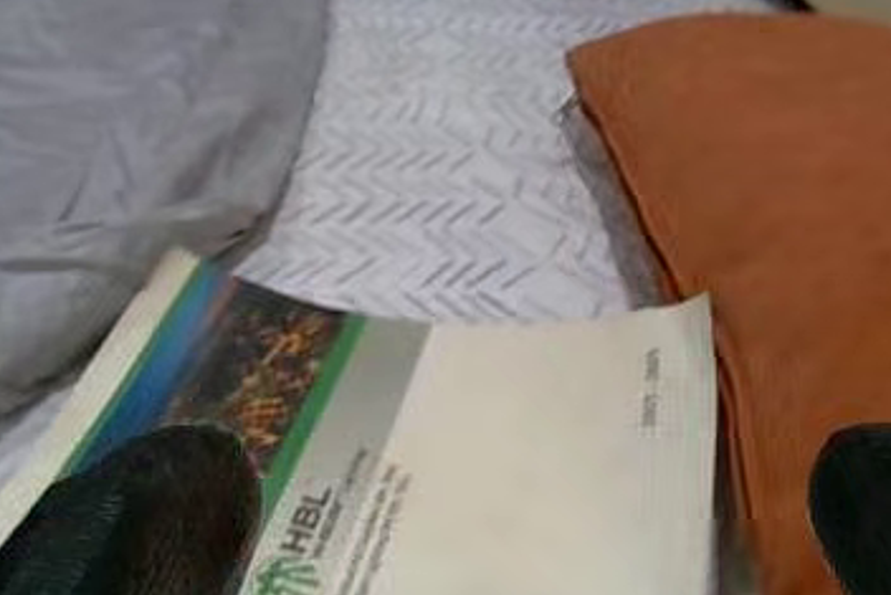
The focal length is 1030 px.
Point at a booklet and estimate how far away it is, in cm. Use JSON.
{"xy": [484, 550], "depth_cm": 41.2}
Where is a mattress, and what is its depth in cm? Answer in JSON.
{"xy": [439, 201], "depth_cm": 62.3}
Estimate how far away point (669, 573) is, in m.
0.403
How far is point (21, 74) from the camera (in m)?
0.672
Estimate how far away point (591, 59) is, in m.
0.642
